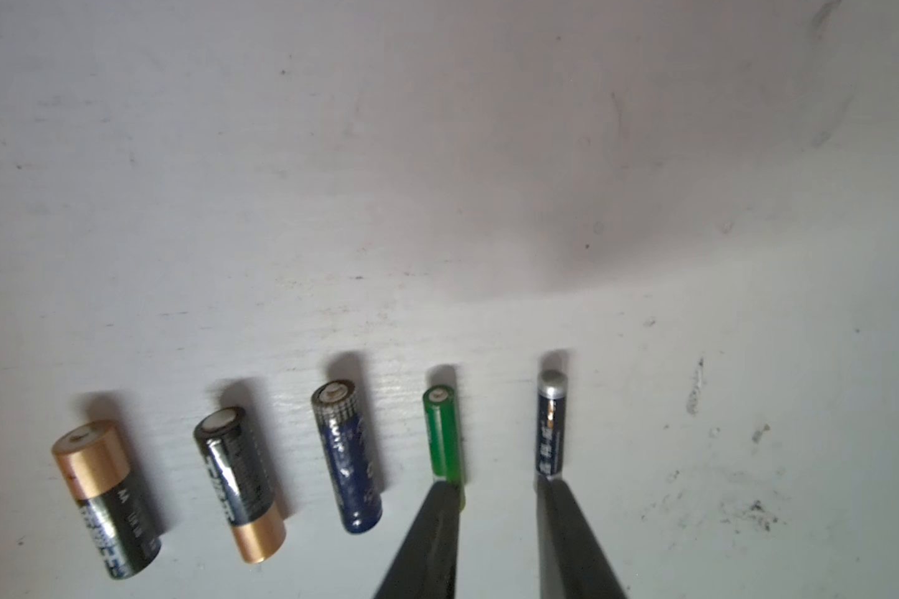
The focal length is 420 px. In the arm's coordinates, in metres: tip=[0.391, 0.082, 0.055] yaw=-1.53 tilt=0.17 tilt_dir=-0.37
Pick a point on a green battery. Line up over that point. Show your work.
Green battery: at (441, 394)
Spot straight below the gripper: (485, 385)
Gap right in the image ~ -0.014 m
Gap up in the image ~ 0.002 m
Image right, in the arm's axes = (cos(yaw), sin(yaw)) = (cos(-1.53), sin(-1.53)) = (0.041, -0.999)
Image up, in the arm's axes = (-sin(yaw), cos(yaw)) = (0.999, 0.041)
Move = gap right * image right + gap up * image up = -0.014 * (0.041, -0.999) + 0.002 * (0.999, 0.041) = (0.001, 0.014) m
Goal = tip + move = (0.391, 0.082) + (0.001, 0.014) = (0.392, 0.096) m
Length of the move = sqrt(0.001**2 + 0.014**2) = 0.014 m
Lined up already (within 0.02 m)? 0.014 < 0.02, so yes
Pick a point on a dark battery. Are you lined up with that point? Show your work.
Dark battery: at (333, 402)
Spot straight below the gripper: (485, 385)
Gap right in the image ~ -0.045 m
Gap up in the image ~ 0.004 m
Image right, in the arm's axes = (cos(yaw), sin(yaw)) = (cos(-1.53), sin(-1.53)) = (0.041, -0.999)
Image up, in the arm's axes = (-sin(yaw), cos(yaw)) = (0.999, 0.041)
Move = gap right * image right + gap up * image up = -0.045 * (0.041, -0.999) + 0.004 * (0.999, 0.041) = (0.002, 0.045) m
Goal = tip + move = (0.391, 0.082) + (0.002, 0.045) = (0.393, 0.127) m
Length of the move = sqrt(0.002**2 + 0.045**2) = 0.045 m
Lined up (within 0.02 m)? 0.045 >= 0.02, so no
